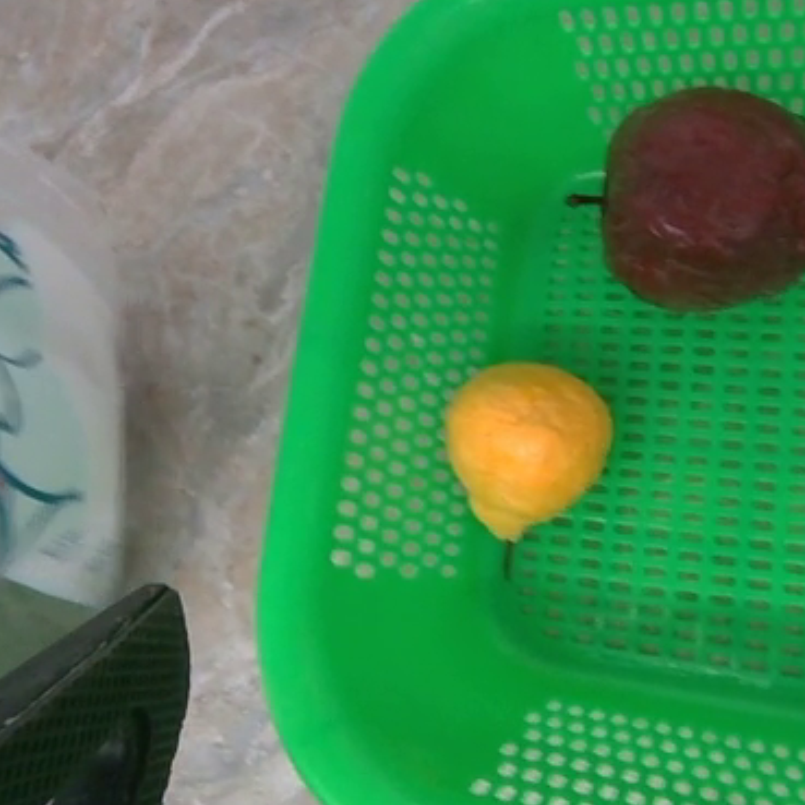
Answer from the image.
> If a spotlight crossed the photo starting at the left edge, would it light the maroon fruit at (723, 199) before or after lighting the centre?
after
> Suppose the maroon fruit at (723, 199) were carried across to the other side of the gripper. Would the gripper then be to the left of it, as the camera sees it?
no
